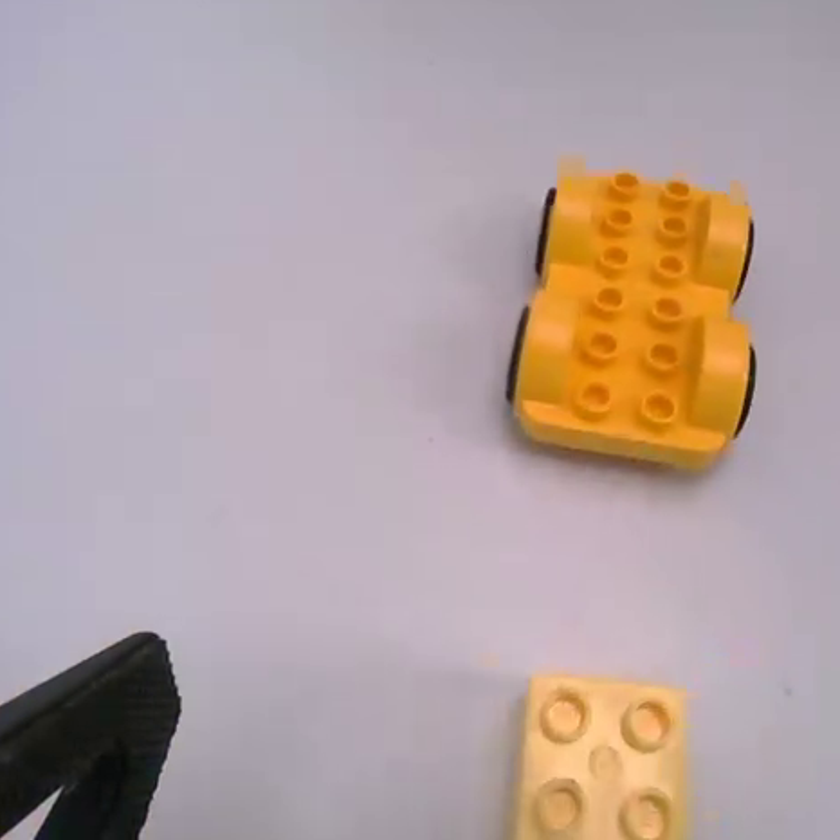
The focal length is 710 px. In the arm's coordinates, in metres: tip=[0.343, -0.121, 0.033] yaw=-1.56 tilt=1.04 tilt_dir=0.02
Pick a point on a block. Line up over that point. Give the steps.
Block: pixel (604, 759)
Going straight down, the gripper lands at: (525, 735)
Offset right in the image ≈ 0.015 m
Offset up in the image ≈ -0.004 m
Image right, in the arm's axes = (cos(yaw), sin(yaw)) = (cos(-1.56), sin(-1.56)) = (0.011, -1.000)
Image up, in the arm's axes = (-sin(yaw), cos(yaw)) = (1.000, 0.011)
Move = offset right × image right + offset up × image up = 0.015 × (0.011, -1.000) + (-0.004) × (1.000, 0.011) = (-0.004, -0.015) m
New position = tip + move = (0.343, -0.121) + (-0.004, -0.015) = (0.339, -0.136) m
Distance to move = √((-0.004)² + (-0.015)²) = 0.016 m
Lined up before moving (within 0.02 m)? 0.016 < 0.02, so yes
